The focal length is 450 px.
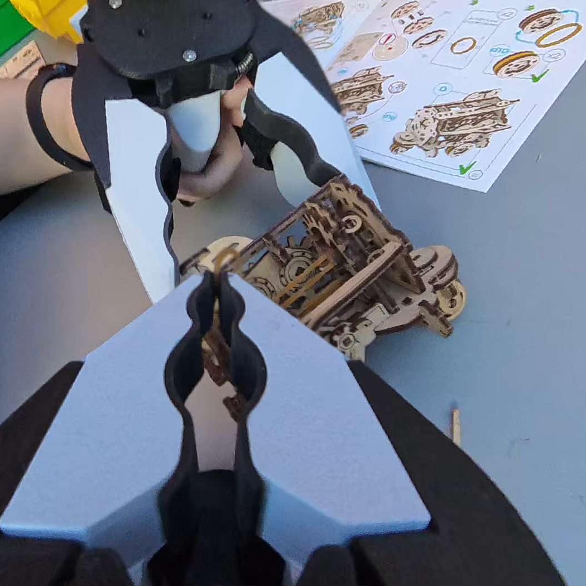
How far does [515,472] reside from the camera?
6.87 inches

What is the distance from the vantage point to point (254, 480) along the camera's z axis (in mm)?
70

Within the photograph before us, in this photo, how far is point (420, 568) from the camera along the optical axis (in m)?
0.061

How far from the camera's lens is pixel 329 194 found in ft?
0.609

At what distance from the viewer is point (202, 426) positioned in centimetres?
22.1

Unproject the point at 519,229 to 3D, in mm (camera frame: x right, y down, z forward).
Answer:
(99, -28, 226)

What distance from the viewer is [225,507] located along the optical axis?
17.8 centimetres

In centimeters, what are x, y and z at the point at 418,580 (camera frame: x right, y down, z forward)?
(1.5, 3.7, 6.0)

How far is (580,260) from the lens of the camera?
0.210 metres

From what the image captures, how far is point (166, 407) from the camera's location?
80 mm

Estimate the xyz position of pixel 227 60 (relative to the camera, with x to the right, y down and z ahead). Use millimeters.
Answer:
(-32, -103, 203)

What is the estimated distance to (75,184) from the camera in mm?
383

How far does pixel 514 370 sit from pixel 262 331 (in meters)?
0.131
